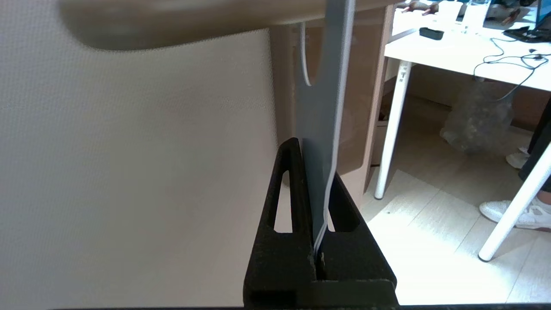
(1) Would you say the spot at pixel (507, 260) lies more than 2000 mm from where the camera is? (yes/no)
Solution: No.
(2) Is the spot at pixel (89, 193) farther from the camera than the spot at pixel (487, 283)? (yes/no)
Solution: No.
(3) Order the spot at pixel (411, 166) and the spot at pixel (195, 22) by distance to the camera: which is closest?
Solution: The spot at pixel (195, 22).
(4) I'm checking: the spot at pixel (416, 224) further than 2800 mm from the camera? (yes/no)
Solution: No.
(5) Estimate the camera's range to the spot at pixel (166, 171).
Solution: Around 185 mm.
